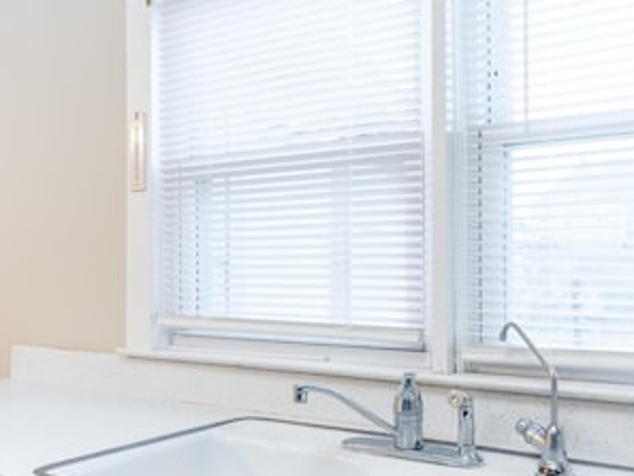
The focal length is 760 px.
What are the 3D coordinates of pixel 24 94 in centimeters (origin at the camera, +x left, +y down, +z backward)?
(90, -44, -232)

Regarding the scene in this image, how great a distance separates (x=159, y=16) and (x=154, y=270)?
67cm

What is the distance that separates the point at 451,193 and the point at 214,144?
663mm

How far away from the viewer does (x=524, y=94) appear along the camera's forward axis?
4.90 ft

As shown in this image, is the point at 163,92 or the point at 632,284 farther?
the point at 163,92

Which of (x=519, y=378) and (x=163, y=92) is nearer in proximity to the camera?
(x=519, y=378)

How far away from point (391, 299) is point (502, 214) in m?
0.29

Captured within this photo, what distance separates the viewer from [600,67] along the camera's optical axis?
142 centimetres

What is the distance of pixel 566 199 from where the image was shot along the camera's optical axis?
145cm

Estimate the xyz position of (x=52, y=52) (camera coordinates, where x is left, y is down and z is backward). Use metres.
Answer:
(0.78, -0.55, -2.25)

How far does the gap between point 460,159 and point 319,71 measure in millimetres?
413

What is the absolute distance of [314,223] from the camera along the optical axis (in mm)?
1749

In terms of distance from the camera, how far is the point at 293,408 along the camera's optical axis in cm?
169

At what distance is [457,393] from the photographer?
4.48 feet

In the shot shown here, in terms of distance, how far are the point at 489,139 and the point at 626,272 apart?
14.2 inches

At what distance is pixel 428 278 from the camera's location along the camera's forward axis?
1.56 m

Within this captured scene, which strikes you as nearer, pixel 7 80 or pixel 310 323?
pixel 310 323

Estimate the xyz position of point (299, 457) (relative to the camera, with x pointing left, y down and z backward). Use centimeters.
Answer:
(3, 42, -145)

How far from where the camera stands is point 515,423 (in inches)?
55.7

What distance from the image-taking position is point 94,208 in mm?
2136

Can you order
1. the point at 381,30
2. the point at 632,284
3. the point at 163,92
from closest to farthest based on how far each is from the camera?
the point at 632,284 < the point at 381,30 < the point at 163,92

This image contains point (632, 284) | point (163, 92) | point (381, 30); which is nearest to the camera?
point (632, 284)

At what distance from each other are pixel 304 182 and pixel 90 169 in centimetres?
72
